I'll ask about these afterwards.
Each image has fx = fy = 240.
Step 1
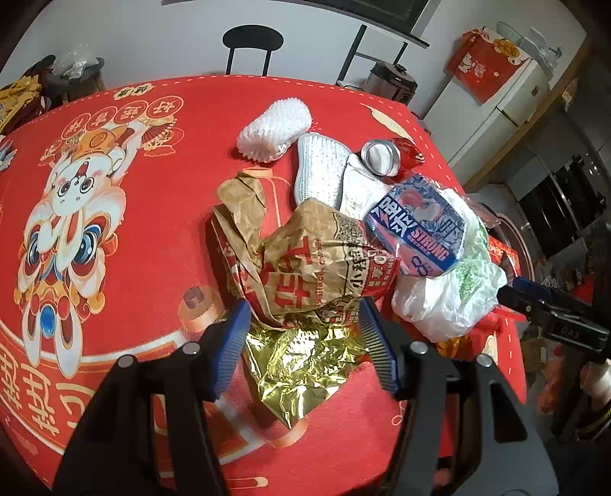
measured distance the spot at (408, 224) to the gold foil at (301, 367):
18.0 centimeters
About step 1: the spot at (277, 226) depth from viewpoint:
26.2 centimeters
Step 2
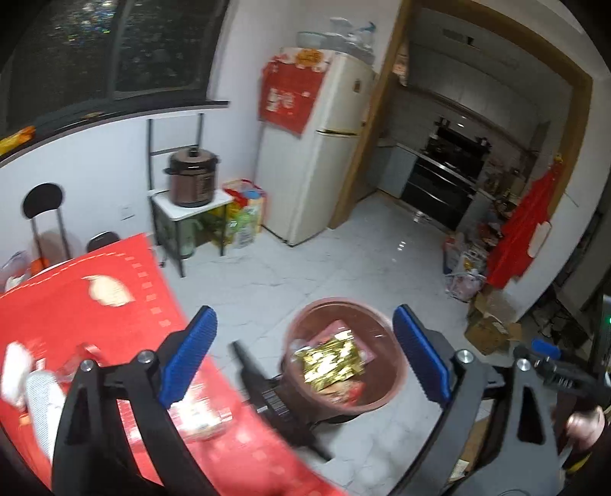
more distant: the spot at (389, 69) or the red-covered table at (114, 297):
the spot at (389, 69)
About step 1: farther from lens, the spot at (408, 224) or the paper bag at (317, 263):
the spot at (408, 224)
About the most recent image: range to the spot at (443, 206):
264.5 centimeters
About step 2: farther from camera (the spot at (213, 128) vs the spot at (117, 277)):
the spot at (213, 128)
